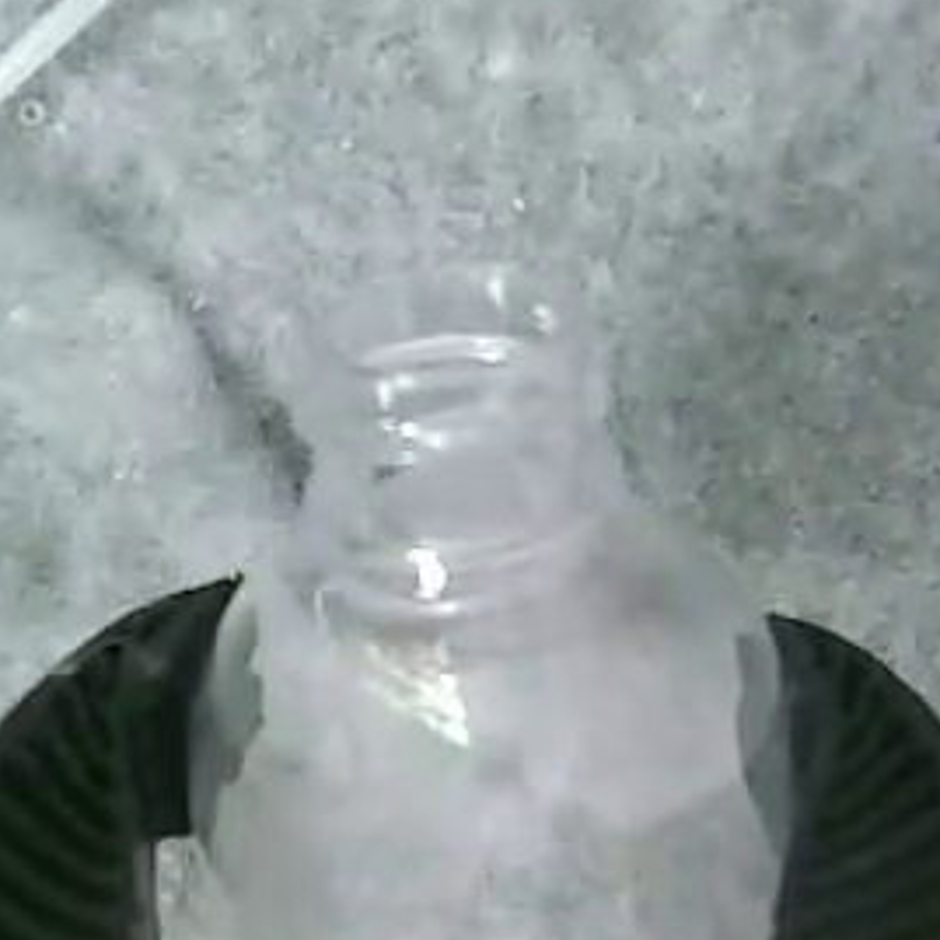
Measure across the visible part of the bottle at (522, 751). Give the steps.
True size ~ 4.4 cm
Edge pixels: (193, 751), (784, 751)
Apparent size = 784 - 193 = 591 px
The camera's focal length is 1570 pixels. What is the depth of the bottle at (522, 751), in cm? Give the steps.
Distance from the camera = focal length * true size / apparent size = 1570 * 4.4 / 591 = 11.7 cm
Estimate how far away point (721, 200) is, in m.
0.165
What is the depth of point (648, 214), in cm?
16.5
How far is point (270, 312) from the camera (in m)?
0.166
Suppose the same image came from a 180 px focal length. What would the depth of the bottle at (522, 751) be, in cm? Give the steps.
Distance from the camera = focal length * true size / apparent size = 180 * 4.4 / 591 = 1.3 cm
